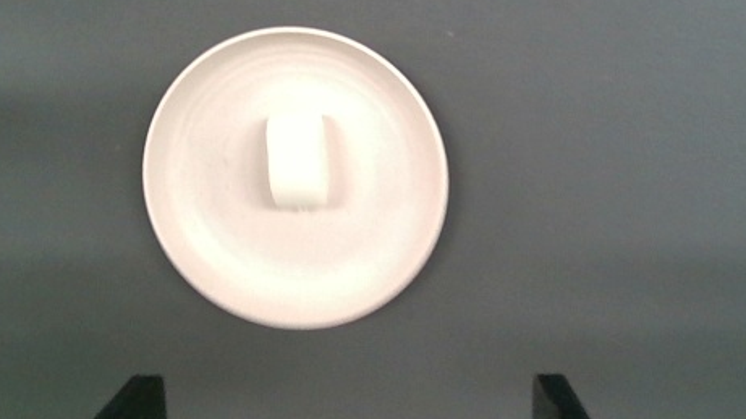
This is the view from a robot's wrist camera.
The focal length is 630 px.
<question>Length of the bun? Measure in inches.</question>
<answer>My estimate is 2.4 inches.</answer>
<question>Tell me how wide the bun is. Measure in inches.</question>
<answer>Approximately 1.5 inches.</answer>
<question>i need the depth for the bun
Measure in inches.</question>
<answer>I'd say 15.2 inches.</answer>
